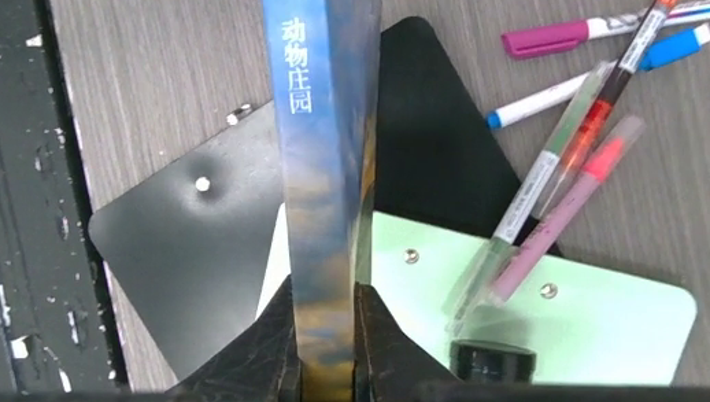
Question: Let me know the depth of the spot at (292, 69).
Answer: about 7.9cm

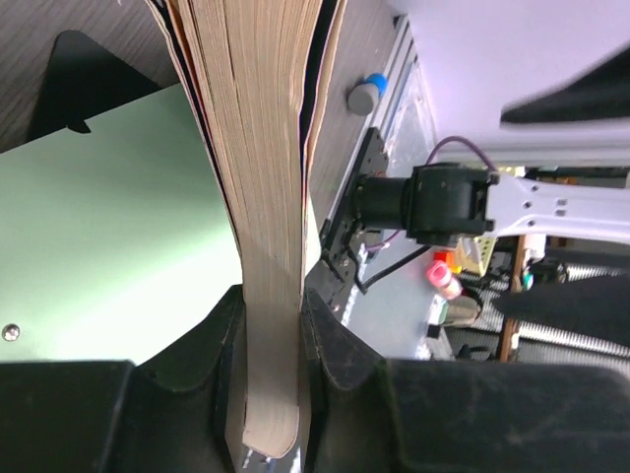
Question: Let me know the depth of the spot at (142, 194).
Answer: about 25.5cm

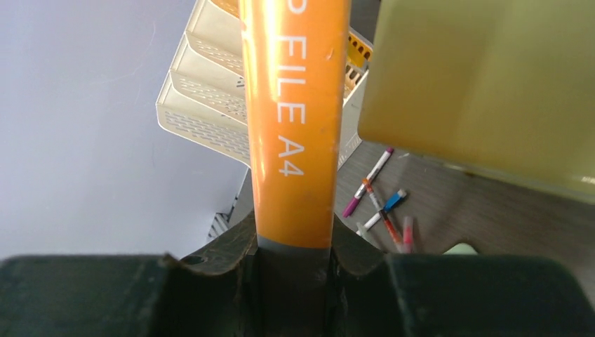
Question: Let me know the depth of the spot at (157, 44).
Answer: about 66.9cm

